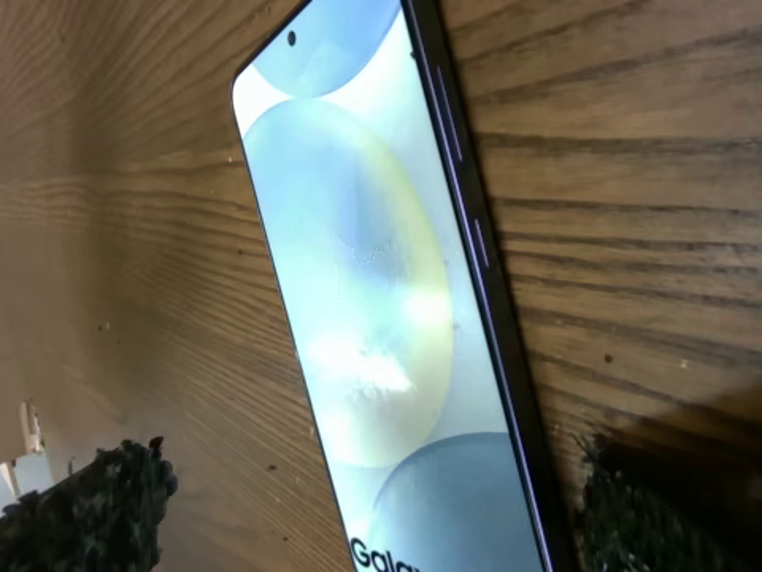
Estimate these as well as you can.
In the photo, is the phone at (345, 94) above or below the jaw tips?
above
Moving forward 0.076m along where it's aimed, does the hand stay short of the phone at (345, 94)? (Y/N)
N
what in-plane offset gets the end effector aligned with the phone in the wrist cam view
left by 0.009m, up by 0.062m
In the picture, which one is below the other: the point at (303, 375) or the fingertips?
the fingertips
